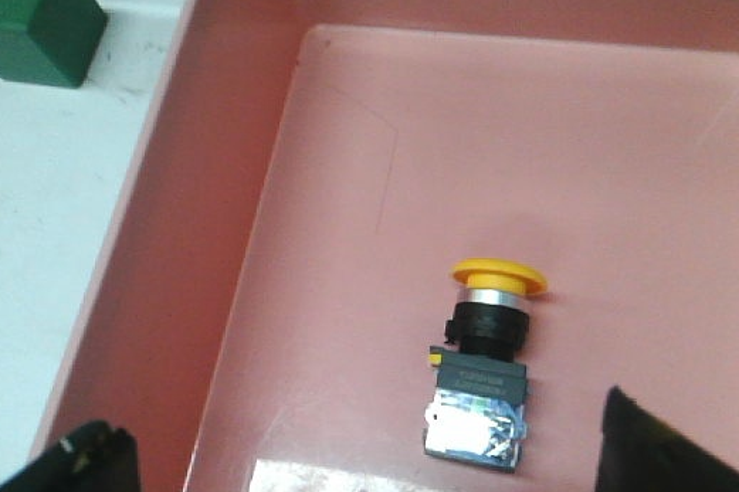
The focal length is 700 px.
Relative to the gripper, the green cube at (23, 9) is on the left.
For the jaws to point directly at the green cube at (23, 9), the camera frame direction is up.
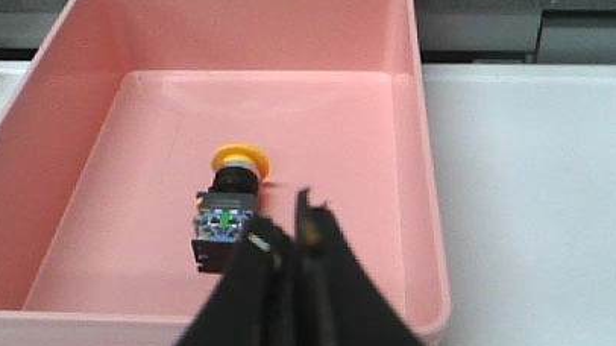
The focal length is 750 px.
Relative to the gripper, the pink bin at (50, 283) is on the left.
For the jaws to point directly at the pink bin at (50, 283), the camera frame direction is down.
